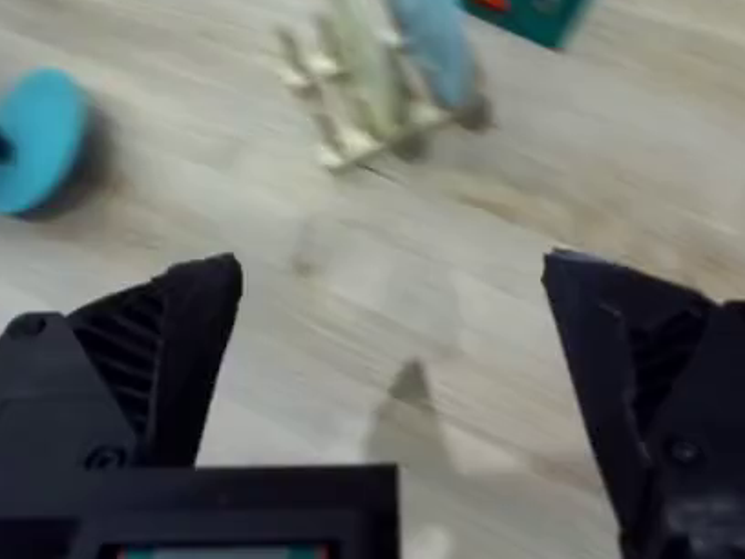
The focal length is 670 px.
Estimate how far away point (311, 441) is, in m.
0.422
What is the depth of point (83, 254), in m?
0.484
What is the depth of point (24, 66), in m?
0.543
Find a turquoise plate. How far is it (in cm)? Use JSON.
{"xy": [33, 134], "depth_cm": 49.8}
